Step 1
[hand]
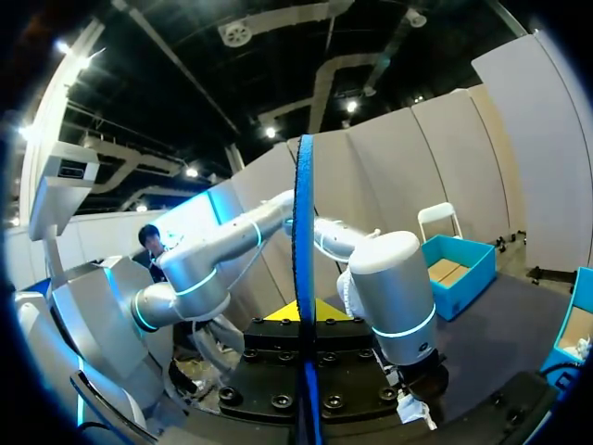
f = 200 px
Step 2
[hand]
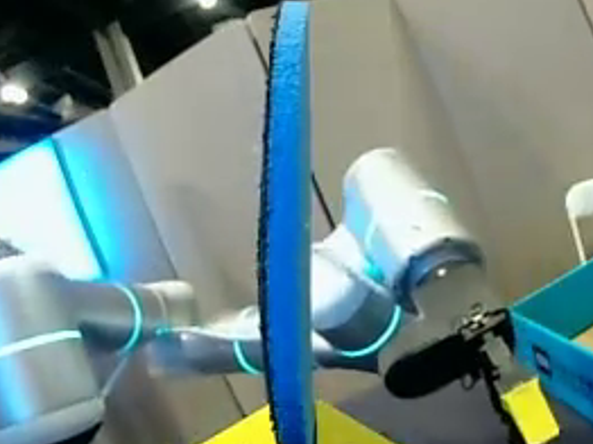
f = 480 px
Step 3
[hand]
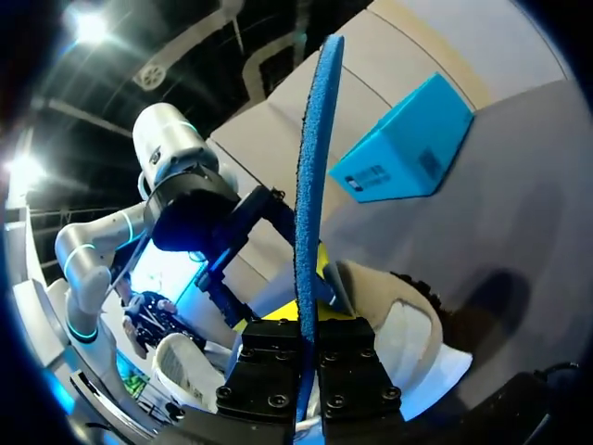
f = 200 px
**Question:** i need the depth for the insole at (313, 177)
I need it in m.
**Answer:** About 0.07m.

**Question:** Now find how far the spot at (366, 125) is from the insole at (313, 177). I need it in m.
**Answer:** About 1.95m.

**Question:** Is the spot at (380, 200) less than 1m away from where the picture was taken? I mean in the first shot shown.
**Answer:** No.

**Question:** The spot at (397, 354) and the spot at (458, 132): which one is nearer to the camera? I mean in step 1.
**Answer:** The spot at (397, 354).

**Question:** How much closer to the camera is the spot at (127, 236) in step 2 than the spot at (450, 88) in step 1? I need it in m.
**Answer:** 0.88m.

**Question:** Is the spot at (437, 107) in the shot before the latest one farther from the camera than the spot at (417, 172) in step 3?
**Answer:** Yes.

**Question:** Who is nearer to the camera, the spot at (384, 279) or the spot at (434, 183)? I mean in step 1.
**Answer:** The spot at (384, 279).

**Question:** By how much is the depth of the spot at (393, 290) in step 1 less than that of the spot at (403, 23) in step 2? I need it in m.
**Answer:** 1.75m.

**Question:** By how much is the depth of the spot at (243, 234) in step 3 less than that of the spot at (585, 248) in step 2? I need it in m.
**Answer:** 1.71m.

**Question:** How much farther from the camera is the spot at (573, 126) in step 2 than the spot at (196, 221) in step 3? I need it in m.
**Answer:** 1.68m.

